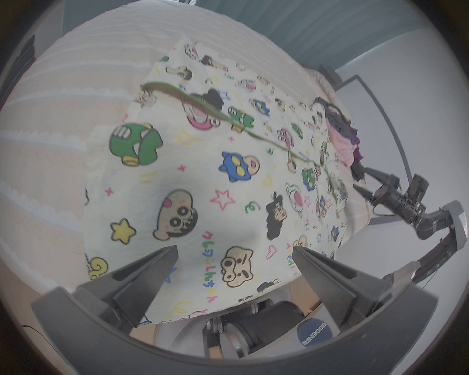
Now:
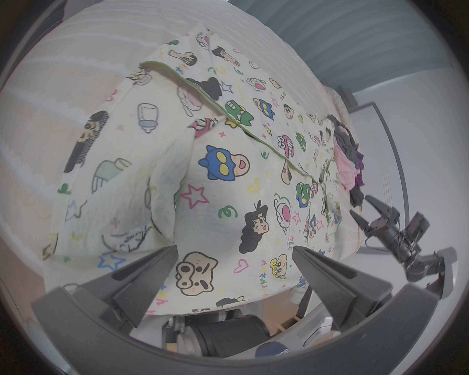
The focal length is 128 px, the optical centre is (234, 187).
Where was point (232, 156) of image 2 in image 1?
[244, 158]
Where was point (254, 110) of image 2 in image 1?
[252, 111]
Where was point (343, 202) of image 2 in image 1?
[346, 178]
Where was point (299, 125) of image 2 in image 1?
[292, 115]
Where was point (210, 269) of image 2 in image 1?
[248, 258]
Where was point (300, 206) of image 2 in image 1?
[309, 189]
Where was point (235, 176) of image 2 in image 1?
[250, 175]
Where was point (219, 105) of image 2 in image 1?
[223, 114]
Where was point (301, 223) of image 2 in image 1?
[312, 205]
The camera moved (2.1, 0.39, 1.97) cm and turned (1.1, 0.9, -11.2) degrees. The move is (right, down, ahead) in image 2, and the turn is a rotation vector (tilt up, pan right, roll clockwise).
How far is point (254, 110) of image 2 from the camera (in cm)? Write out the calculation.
In image 1: (252, 111)
Lens distortion: too large to triangulate
Depth ≈ 19.0 cm
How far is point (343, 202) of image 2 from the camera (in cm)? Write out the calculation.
In image 1: (346, 178)
Lens distortion: too large to triangulate
Depth ≈ 46.6 cm
